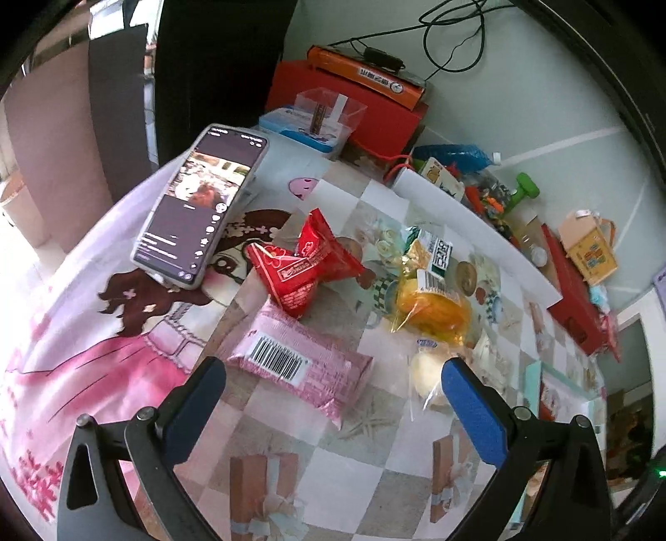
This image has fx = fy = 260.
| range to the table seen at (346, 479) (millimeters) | 160 |
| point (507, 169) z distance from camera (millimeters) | 503 |
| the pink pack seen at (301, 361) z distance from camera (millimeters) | 163 |
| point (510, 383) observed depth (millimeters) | 261 |
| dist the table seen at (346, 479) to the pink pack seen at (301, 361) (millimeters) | 107 |
